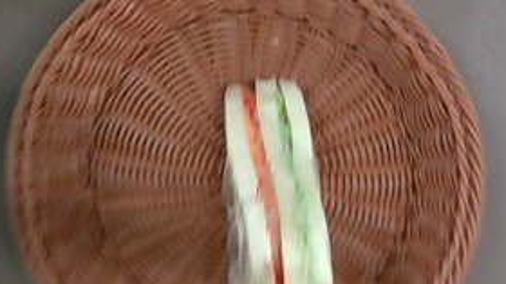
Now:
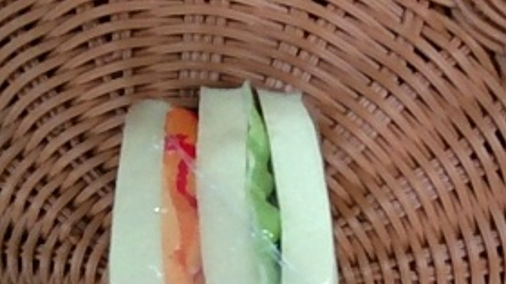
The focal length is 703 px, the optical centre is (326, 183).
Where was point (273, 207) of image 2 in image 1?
[288, 126]
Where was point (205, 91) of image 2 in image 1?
[256, 81]
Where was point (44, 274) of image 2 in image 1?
[180, 166]
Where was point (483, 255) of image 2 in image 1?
[373, 151]
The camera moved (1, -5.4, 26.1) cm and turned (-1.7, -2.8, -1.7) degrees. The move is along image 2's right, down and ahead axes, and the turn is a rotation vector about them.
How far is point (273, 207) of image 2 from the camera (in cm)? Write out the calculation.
Match in image 1: (288, 126)
Lens distortion: small
With the camera's turn undone = (288, 126) rotated by (1.7, 2.8, 1.7) degrees = (324, 104)
Disparity in y = 104 - 207 = -103 px
Pixels from centre = 104 - 183 = -79 px
Depth = (focal length × move down - pixels from centre × move ahead) / disparity = (703 × (-5.4) - (-79) × 26.1) / (-103) = (-3796.2 - (-2061.9)) / (-103) = -1734.3 / (-103) = 16.8 cm
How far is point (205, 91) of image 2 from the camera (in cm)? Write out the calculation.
Match in image 1: (256, 81)
Lens distortion: small
With the camera's turn undone = (256, 81) rotated by (1.7, 2.8, 1.7) degrees = (294, 58)
Disparity in x = 294 - 205 = 89 px
Pixels from centre = 294 - 326 = -32 px
Depth = (focal length × move right - pixels from centre × move ahead) / disparity = (703 × 1 - (-32) × 26.1) / 89 = (703 - (-835.2)) / 89 = 1538.2 / 89 = 17.3 cm
